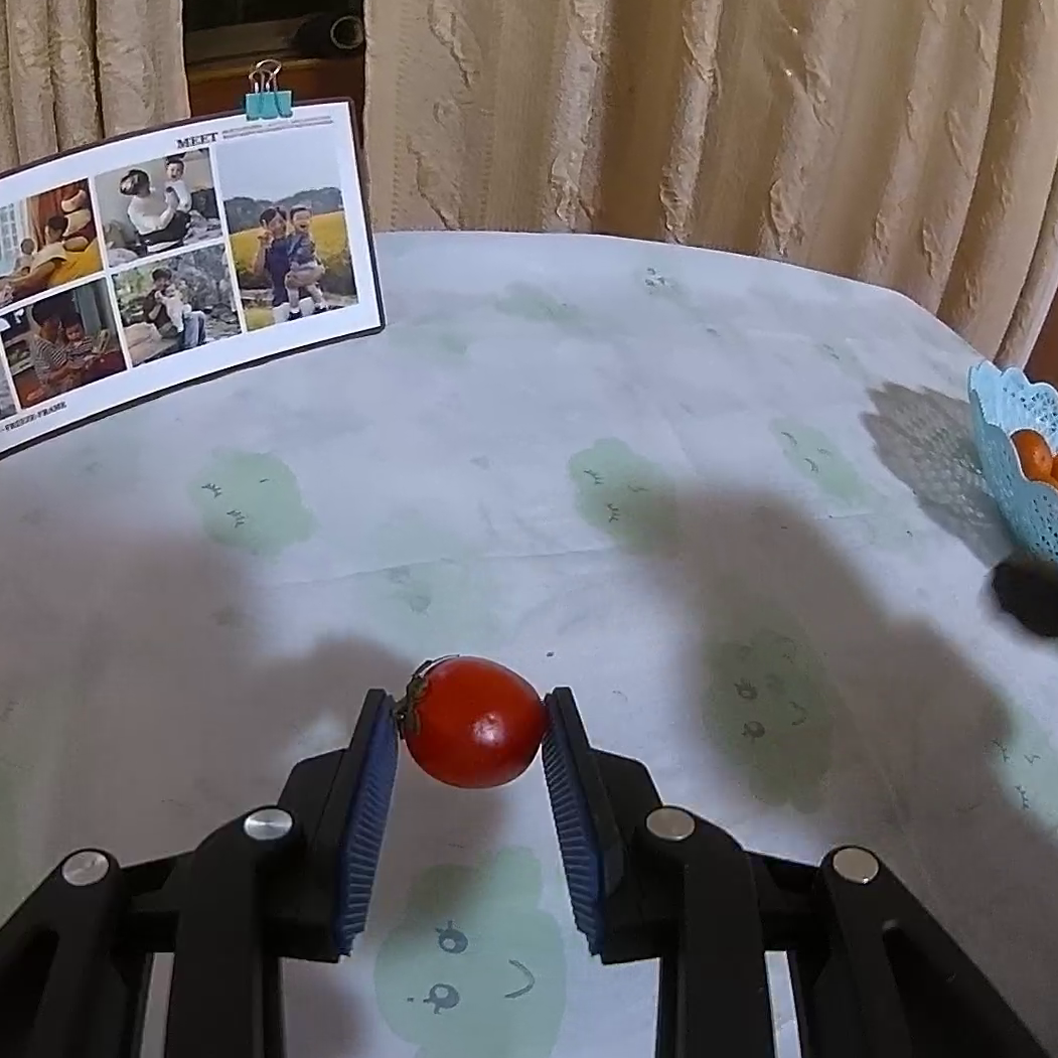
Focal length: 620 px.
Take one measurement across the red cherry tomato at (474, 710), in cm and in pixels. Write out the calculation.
Actual size ≈ 2.5 cm
Edges: (450, 784), (491, 661)
Apparent size = √((491 - 450)² + (784 - 661)²) = 130 px
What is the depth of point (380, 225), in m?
0.586
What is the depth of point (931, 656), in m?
0.194
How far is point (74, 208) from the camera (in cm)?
22.6
